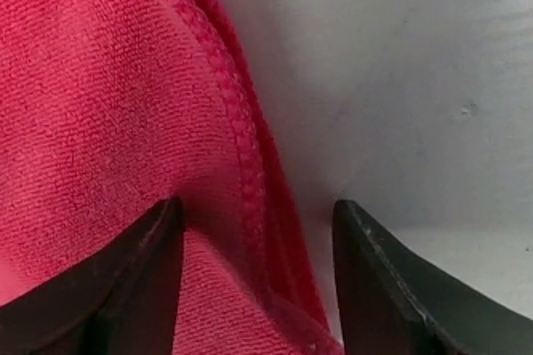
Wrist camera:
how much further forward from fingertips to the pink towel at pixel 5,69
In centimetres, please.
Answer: 2.0 centimeters
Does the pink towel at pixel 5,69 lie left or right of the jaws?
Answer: left
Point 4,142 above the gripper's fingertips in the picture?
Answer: yes
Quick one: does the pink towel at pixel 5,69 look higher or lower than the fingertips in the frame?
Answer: higher
